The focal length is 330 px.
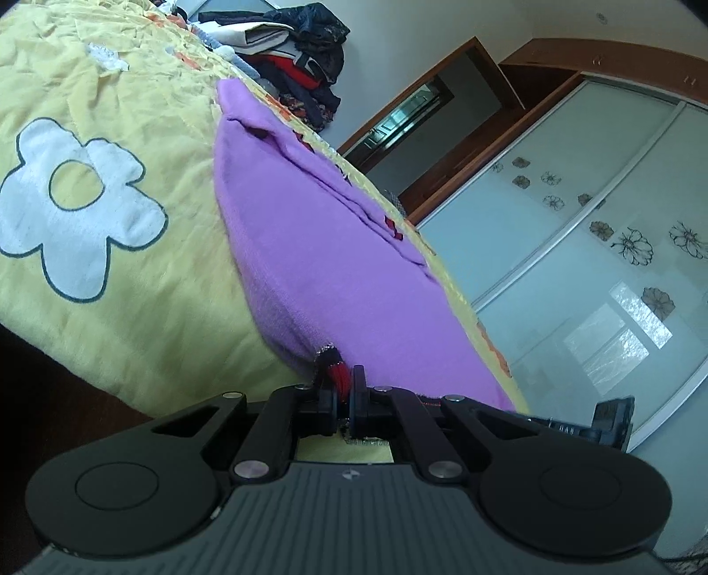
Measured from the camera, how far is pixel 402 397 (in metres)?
0.100

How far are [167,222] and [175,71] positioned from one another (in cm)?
30.9

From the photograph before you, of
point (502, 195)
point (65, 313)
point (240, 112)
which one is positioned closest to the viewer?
point (65, 313)

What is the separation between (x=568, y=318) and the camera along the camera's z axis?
90.2cm

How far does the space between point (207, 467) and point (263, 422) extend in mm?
23

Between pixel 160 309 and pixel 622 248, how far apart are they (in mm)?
1251

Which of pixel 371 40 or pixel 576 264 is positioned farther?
pixel 371 40

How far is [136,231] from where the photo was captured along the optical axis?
12.6cm

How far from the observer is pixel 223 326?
0.142 metres

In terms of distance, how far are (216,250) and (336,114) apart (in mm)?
2648

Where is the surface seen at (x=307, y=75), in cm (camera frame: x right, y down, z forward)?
(-26.6, -142.0, 176.4)

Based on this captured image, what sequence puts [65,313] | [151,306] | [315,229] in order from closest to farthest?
[65,313] → [151,306] → [315,229]

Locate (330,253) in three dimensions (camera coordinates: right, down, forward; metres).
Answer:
(-0.016, -0.037, 0.284)

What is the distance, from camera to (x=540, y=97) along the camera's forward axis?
6.654ft

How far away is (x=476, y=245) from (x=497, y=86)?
7.073 ft

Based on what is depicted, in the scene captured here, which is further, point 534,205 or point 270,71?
point 270,71

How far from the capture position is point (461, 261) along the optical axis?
4.805 feet

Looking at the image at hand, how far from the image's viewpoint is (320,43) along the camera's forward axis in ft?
5.451

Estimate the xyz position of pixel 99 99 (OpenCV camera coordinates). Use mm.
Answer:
(-172, -136, 146)

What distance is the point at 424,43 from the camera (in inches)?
80.98

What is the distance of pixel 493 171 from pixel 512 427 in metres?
1.856

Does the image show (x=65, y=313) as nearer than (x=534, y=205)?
Yes

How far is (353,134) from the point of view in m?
2.526
